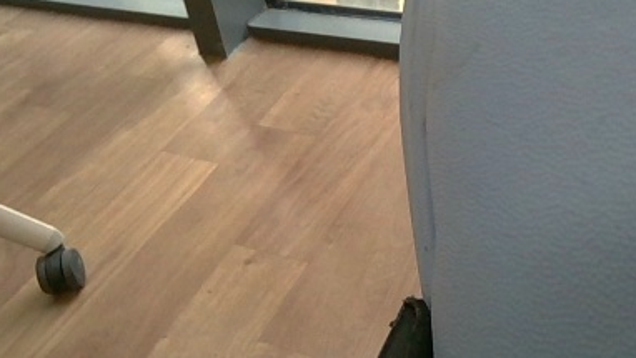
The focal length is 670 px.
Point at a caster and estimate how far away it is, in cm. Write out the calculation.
Pixel: (59, 270)
Edges: (57, 249), (64, 292)
Span in the image = √((64 - 57)² + (292 - 249)²) = 44 px
Real span ≈ 5.5 cm
Depth = focal length · real span / span in the image = 670 · 5.5 / 44 = 83.8 cm
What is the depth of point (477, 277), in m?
0.071
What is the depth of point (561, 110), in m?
0.067
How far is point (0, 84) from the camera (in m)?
1.303
